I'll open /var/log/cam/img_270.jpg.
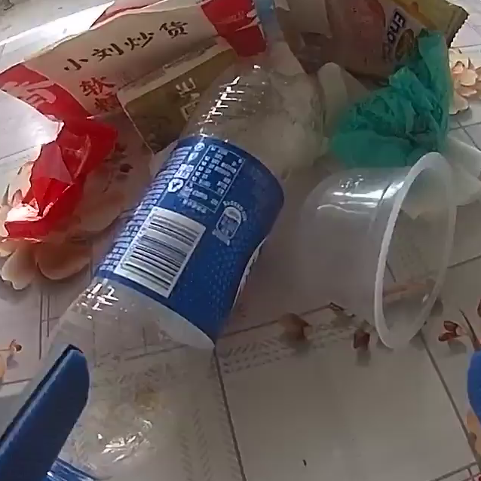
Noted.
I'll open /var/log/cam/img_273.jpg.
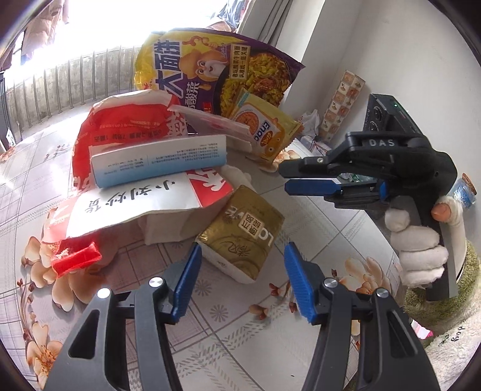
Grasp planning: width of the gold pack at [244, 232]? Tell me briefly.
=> It's about 7.2 centimetres across.
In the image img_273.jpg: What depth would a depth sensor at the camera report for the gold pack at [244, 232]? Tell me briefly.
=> 14.3 centimetres from the camera.
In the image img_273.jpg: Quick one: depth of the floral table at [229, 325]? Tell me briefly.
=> Maybe 12.1 centimetres.
